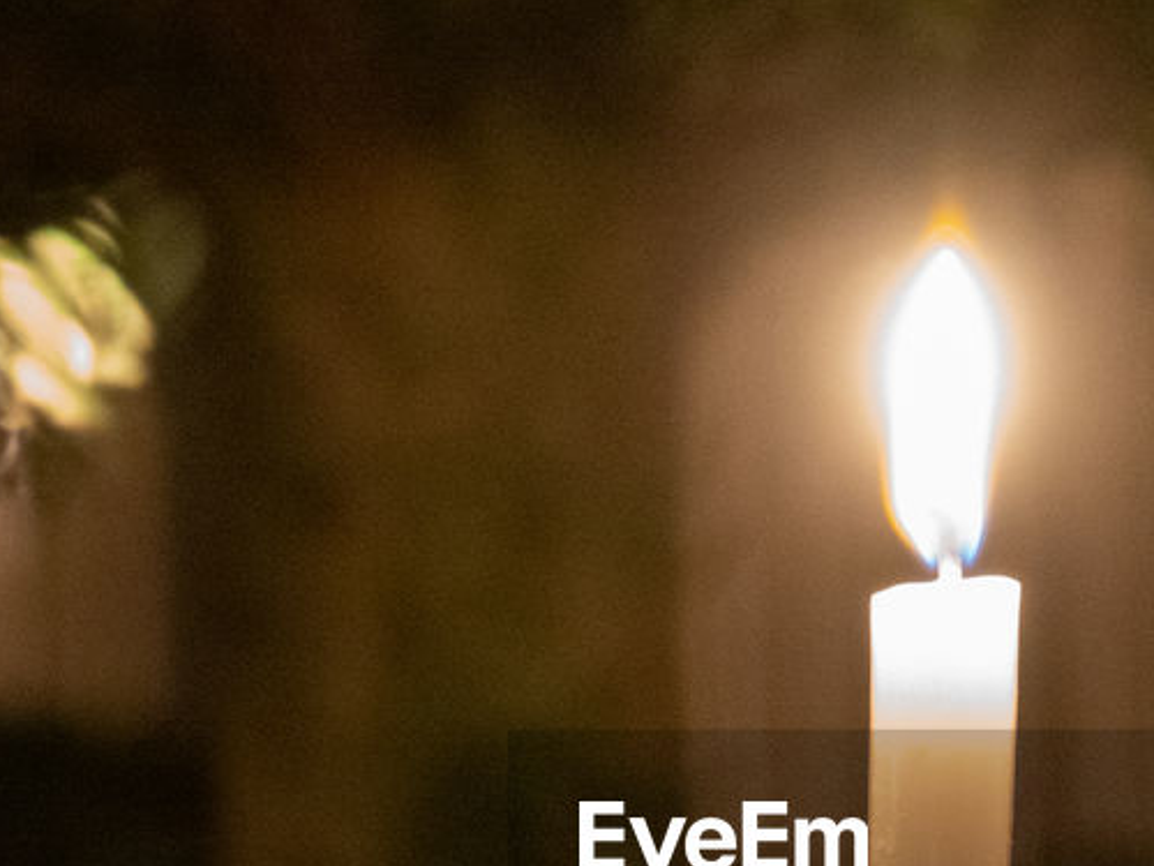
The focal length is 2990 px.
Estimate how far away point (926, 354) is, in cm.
26.9
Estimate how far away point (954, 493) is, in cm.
26.3
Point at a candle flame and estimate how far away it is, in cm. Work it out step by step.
Pixel: (940, 402)
Edges: (940, 566), (942, 234)
Apparent size = √((942 - 940)² + (566 - 234)²) = 332 px
Real size ≈ 3.0 cm
Distance from the camera = focal length × real size / apparent size = 2990 × 3.0 / 332 = 27.0 cm
